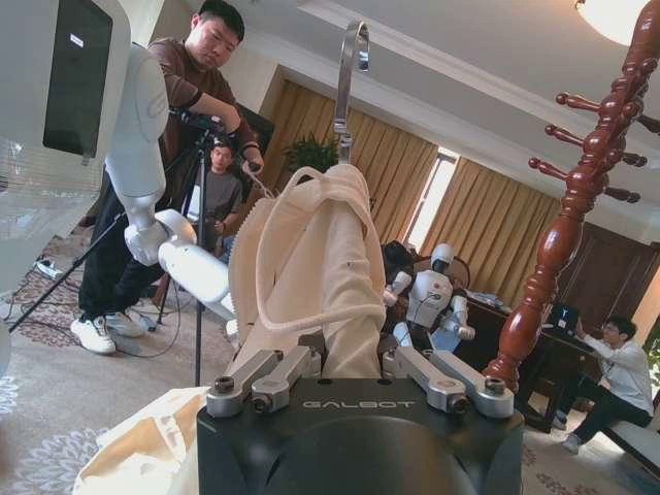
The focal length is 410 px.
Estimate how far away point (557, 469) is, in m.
2.788
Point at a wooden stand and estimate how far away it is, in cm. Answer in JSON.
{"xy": [622, 107], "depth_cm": 90.6}
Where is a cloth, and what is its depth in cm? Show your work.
Pixel: (611, 407)
Edge pixels: (587, 440), (614, 394)
Span in the image = √((614 - 587)² + (440 - 394)²) = 53 px
True span ≈ 44.1 cm
Distance = focal length · true span / span in the image = 410 · 44.1 / 53 = 341.2 cm
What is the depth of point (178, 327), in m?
2.511
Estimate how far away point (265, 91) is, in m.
4.515
